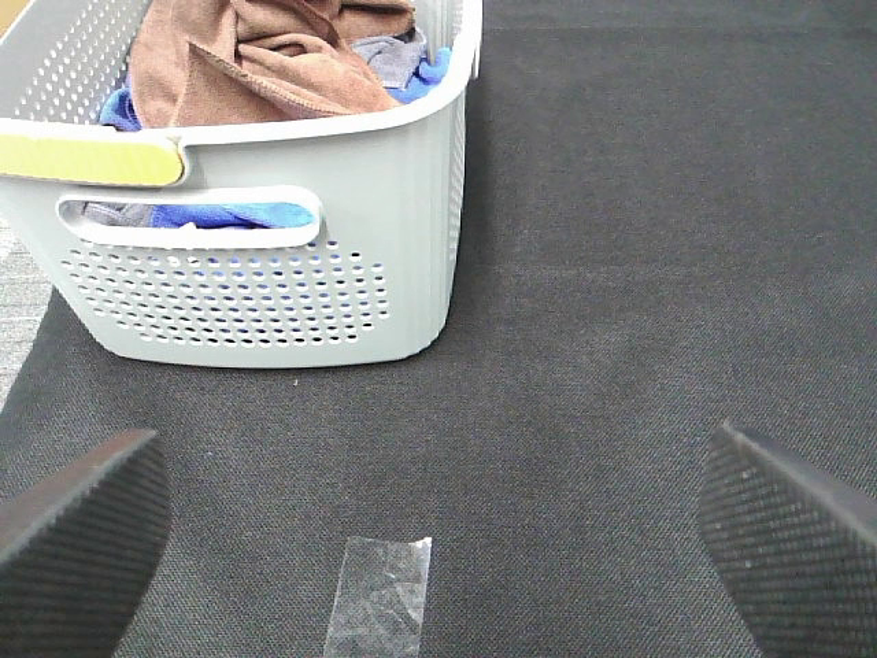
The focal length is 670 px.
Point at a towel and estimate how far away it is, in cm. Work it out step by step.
Position in the image: (259, 62)
Opposite edges: (130, 63), (366, 63)
Span in the image = 366 - 130 = 236 px
True span ≈ 16.7 cm
Distance from the camera = focal length × true span / span in the image = 670 × 16.7 / 236 = 47.4 cm
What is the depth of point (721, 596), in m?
0.332
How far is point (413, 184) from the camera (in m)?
0.307
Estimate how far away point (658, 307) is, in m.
0.448
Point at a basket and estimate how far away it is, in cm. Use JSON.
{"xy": [274, 261], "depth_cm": 33.6}
